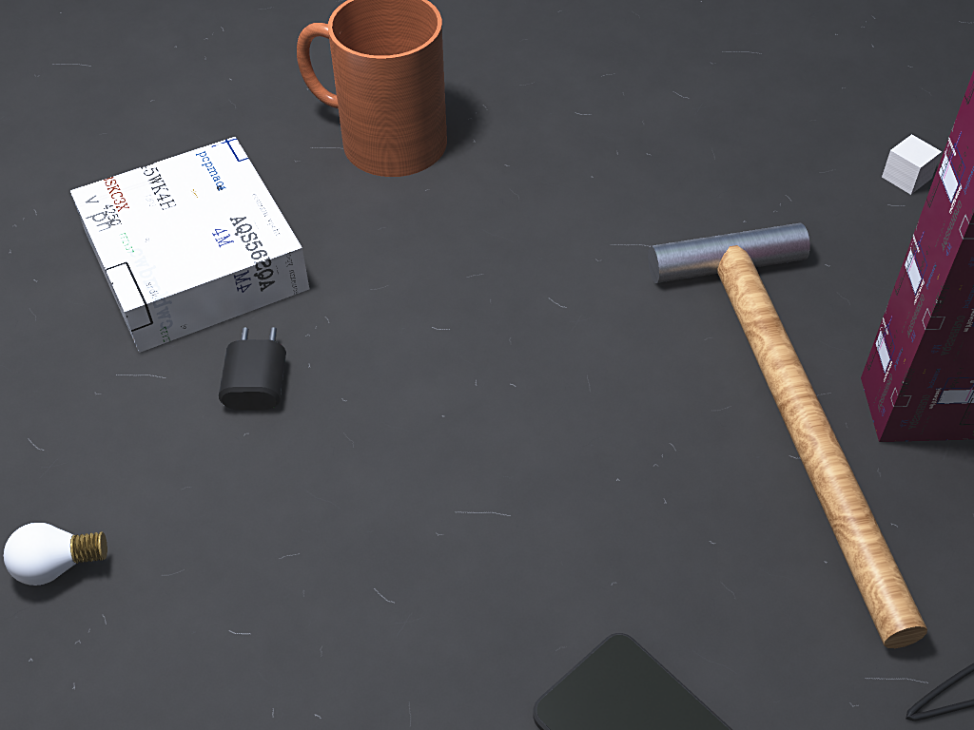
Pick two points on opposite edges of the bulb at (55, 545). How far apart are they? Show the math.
Actual span ≈ 2.9 cm
Opposite edges: (55, 528), (55, 578)
Span in the image = 578 - 528 = 50 px
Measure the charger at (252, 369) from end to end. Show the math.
Actual span ≈ 4.7 cm
Opposite edges: (247, 410), (257, 339)
Span in the image = √((257 - 247)² + (410 - 339)²) = 72 px
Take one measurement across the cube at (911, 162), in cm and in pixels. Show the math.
Actual span ≈ 3.7 cm
Opposite edges: (898, 186), (924, 141)
Span in the image = √((924 - 898)² + (186 - 141)²) = 52 px
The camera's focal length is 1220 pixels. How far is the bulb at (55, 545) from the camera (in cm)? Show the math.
Depth = focal length × actual span / span in the image = 1220 × 2.9 / 50 = 70.8 cm
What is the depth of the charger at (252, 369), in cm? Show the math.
Depth = focal length × actual span / span in the image = 1220 × 4.7 / 72 = 79.6 cm
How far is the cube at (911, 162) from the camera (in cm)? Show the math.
Depth = focal length × actual span / span in the image = 1220 × 3.7 / 52 = 86.8 cm
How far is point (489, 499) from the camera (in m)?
0.75
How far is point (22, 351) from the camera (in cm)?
82.6
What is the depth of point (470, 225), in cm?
89.9
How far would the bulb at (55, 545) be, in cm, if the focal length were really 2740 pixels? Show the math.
Depth = focal length × actual span / span in the image = 2740 × 2.9 / 50 = 158.9 cm
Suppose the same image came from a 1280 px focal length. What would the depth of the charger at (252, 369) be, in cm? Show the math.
Depth = focal length × actual span / span in the image = 1280 × 4.7 / 72 = 83.6 cm
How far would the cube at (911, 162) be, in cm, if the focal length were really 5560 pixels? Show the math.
Depth = focal length × actual span / span in the image = 5560 × 3.7 / 52 = 395.6 cm
